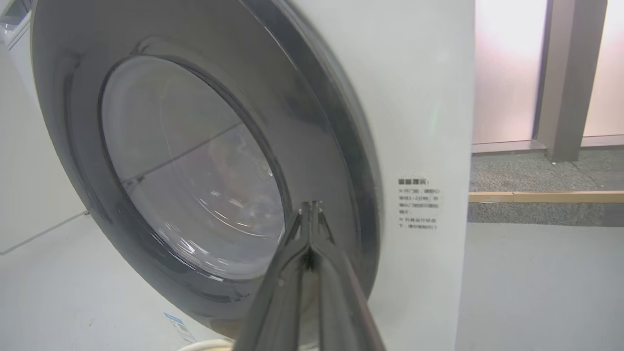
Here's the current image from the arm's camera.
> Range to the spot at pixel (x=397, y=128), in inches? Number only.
6.8
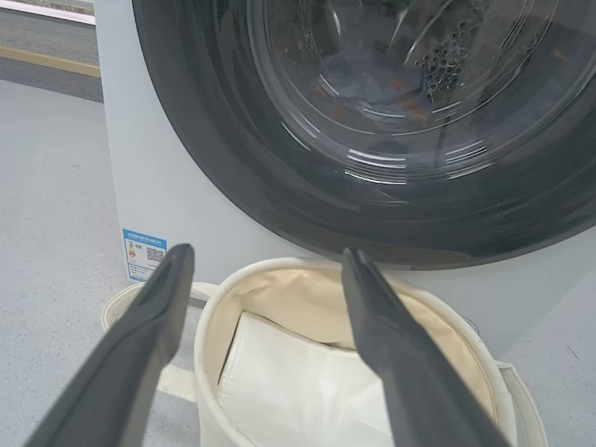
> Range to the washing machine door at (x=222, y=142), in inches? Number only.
15.0
